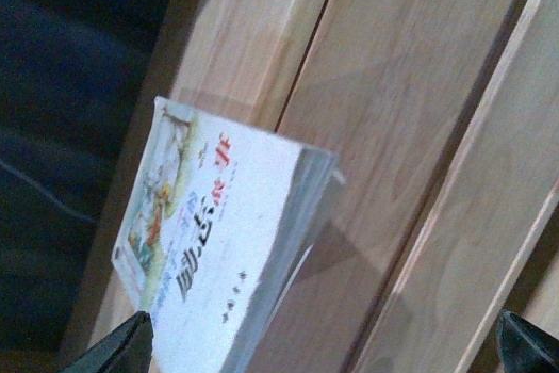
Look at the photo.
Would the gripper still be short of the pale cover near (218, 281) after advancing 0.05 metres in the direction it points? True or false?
True.
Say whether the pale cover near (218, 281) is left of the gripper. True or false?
True.
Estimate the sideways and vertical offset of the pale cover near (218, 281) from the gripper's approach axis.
0.040 metres to the left, then 0.046 metres down.
